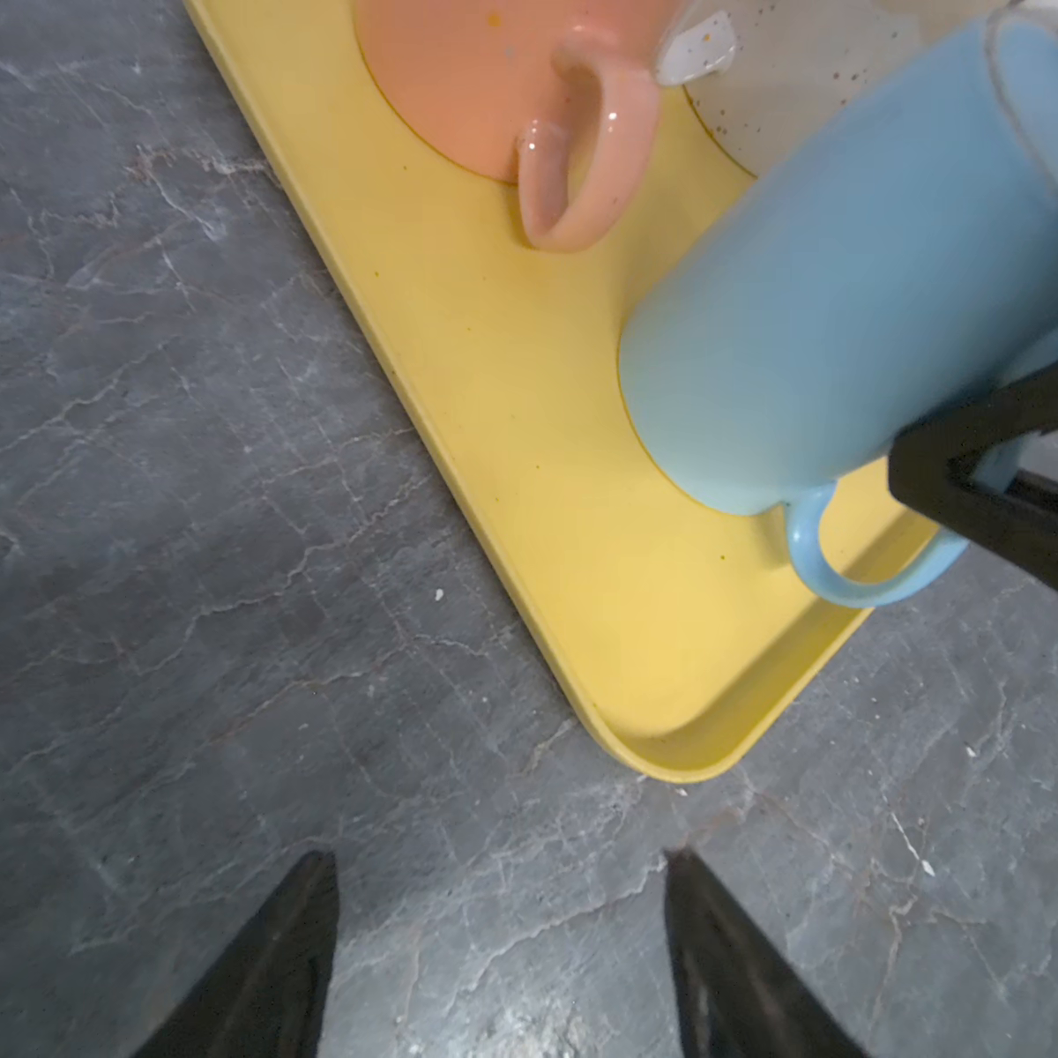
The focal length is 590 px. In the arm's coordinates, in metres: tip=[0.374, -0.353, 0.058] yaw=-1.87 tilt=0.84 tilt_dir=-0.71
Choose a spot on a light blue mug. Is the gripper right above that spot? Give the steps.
Light blue mug: at (853, 294)
Where the gripper would land: (408, 833)
Gap right in the picture ≈ 0.076 m
Gap up in the picture ≈ 0.107 m
Picture right, in the arm's axes = (cos(yaw), sin(yaw)) = (cos(-1.87), sin(-1.87)) = (-0.295, -0.956)
Picture up, in the arm's axes = (-sin(yaw), cos(yaw)) = (0.956, -0.295)
Move = gap right * picture right + gap up * picture up = 0.076 * (-0.295, -0.956) + 0.107 * (0.956, -0.295) = (0.080, -0.104) m
Goal = tip + move = (0.374, -0.353) + (0.080, -0.104) = (0.454, -0.457) m
Length of the move = sqrt(0.080^2 + (-0.104)^2) = 0.131 m
Lined up (within 0.02 m)? 0.131 >= 0.02, so no
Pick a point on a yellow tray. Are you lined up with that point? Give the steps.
Yellow tray: at (487, 413)
Where the gripper would land: (408, 833)
Gap right in the picture ≈ 0.018 m
Gap up in the picture ≈ 0.103 m
Picture right, in the arm's axes = (cos(yaw), sin(yaw)) = (cos(-1.87), sin(-1.87)) = (-0.295, -0.956)
Picture up, in the arm's axes = (-sin(yaw), cos(yaw)) = (0.956, -0.295)
Move = gap right * picture right + gap up * picture up = 0.018 * (-0.295, -0.956) + 0.103 * (0.956, -0.295) = (0.093, -0.048) m
Goal = tip + move = (0.374, -0.353) + (0.093, -0.048) = (0.467, -0.401) m
Length of the move = sqrt(0.093^2 + (-0.048)^2) = 0.105 m
Lined up (within 0.02 m)? 0.105 >= 0.02, so no
